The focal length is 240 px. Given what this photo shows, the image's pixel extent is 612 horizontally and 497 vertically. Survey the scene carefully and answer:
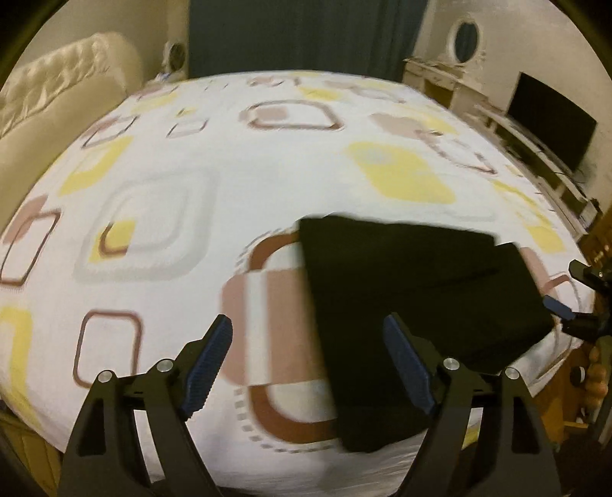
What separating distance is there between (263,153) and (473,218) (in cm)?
40.7

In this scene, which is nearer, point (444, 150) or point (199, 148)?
point (199, 148)

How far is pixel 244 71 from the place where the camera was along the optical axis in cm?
201.0

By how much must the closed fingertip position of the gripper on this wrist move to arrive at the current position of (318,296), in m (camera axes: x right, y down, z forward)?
(0.009, 0.005, 0.096)

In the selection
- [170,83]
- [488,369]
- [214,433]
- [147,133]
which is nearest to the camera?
[214,433]

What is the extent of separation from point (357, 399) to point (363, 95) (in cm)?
104.7

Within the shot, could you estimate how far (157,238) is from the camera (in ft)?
0.862

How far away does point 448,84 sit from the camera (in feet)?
5.025

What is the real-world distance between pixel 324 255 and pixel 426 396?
196 mm

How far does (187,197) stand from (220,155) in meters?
0.132

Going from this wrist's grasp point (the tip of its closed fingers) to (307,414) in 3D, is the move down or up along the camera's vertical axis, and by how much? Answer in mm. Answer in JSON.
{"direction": "down", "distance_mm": 97}

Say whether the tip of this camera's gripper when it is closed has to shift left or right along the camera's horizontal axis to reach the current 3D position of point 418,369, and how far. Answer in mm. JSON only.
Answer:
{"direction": "right", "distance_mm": 41}

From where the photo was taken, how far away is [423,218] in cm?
32.7

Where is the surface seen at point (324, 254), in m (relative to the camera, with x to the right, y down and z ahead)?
(0.017, -0.001, 0.252)

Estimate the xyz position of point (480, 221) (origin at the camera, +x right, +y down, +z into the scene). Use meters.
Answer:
(0.315, -0.063, 0.345)

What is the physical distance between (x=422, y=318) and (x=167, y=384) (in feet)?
0.725

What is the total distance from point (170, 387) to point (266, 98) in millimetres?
836

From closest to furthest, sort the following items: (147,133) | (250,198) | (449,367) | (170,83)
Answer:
1. (449,367)
2. (250,198)
3. (147,133)
4. (170,83)

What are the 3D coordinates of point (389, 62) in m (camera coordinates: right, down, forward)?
(1.020, -2.450, 2.104)

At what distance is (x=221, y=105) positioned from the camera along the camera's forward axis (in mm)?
612

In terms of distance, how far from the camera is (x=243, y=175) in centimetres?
35.5

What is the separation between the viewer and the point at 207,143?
0.428m

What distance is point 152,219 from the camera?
28.4cm

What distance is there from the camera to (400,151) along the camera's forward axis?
1.538 ft

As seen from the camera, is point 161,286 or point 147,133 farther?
point 147,133

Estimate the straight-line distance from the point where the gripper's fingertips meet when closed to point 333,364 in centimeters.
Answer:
8.3

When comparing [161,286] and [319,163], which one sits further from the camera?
[319,163]
